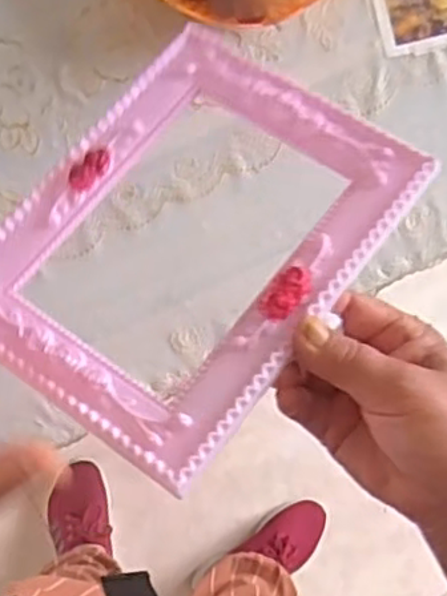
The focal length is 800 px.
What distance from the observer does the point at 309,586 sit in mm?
1234

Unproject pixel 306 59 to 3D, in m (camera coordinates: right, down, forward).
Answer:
(0.075, -0.215, 0.763)

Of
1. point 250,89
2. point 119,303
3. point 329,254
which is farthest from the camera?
point 119,303

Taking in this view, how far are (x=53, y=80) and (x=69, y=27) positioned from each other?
50mm

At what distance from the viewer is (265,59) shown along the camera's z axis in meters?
0.76

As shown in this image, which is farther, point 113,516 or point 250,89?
point 113,516

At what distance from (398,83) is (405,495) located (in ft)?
1.64

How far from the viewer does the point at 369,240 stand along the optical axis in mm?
385

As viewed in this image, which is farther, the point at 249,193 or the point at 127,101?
the point at 249,193

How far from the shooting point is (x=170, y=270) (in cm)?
72.4

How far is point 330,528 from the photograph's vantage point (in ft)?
4.08

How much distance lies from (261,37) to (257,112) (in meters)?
0.36

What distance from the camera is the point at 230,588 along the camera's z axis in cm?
103.5

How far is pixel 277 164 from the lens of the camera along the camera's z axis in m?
0.74

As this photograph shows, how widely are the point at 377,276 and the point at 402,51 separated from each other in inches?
8.27

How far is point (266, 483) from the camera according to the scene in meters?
1.23

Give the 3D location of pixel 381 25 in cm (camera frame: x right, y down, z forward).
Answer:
(14.5, -24.7, 77.6)

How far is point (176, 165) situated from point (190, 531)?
2.190ft

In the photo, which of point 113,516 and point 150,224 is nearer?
point 150,224

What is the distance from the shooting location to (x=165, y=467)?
337 mm

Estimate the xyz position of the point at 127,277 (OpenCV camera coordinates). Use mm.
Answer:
(-86, -17, 718)

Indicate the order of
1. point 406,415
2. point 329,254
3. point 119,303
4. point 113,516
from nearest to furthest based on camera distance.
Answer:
point 406,415
point 329,254
point 119,303
point 113,516

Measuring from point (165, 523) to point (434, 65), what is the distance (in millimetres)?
749
